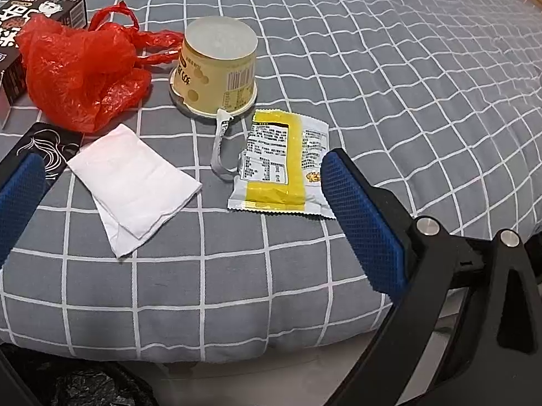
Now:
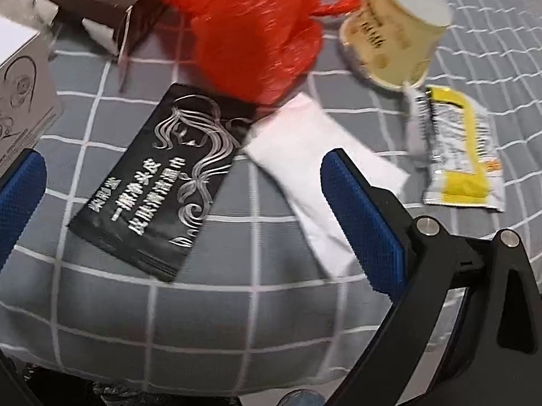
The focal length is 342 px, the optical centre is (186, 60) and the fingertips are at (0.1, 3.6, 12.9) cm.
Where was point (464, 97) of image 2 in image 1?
[298, 117]
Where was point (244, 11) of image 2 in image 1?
[41, 72]
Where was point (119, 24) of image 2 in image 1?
out of view
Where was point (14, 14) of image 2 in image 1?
out of view
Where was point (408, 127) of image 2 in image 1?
[213, 147]
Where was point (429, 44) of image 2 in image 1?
[228, 76]
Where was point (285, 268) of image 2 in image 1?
[85, 244]
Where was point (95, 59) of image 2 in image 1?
out of view
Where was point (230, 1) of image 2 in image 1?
[34, 68]
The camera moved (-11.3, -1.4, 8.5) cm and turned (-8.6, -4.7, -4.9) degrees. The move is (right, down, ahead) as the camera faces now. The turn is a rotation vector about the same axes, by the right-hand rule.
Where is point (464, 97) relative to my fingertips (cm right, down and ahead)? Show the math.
Match in image 1: (298, 117)
Lens distortion: too large to triangulate
Depth ≈ 21.8 cm
Right of the camera ≈ 23.7 cm
Down from the camera ≈ 3.2 cm
From the fingertips = (right, down, depth) - fingertips = (23.7, 3.2, 21.8) - (0.1, 3.6, 12.9) = (23.6, -0.4, 8.9) cm
Between the fingers? no
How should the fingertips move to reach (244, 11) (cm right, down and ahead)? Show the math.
Match in image 1: (41, 72)
Lens distortion: too large to triangulate
Depth ≈ 15.6 cm
Right of the camera = (x - centre x) * depth / focal length = (244 - 186) * 15.6 / 342 = 2.6 cm
Down from the camera = (y - centre y) * depth / focal length = (11 - 60) * 15.6 / 342 = -2.2 cm
From the fingertips = (right, down, depth) - fingertips = (2.6, -2.2, 15.6) - (0.1, 3.6, 12.9) = (2.5, -5.8, 2.7) cm
Between the fingers? no
